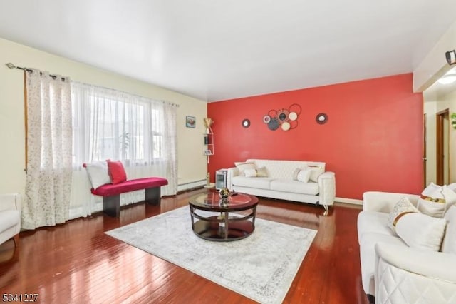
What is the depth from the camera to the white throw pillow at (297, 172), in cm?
439.6
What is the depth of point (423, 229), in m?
1.421
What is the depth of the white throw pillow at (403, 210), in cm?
185.8
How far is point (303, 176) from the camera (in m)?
4.156
